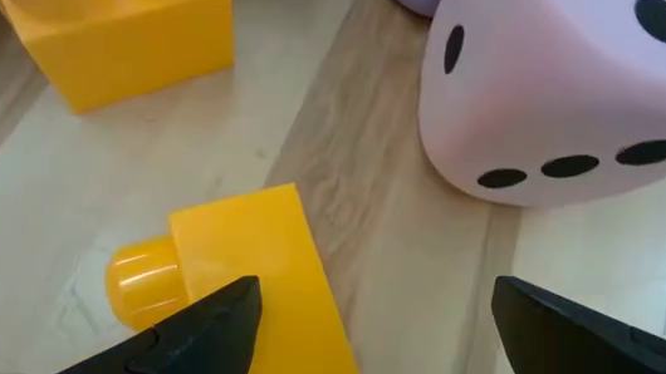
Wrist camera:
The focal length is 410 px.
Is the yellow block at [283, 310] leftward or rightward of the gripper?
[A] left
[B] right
[A]
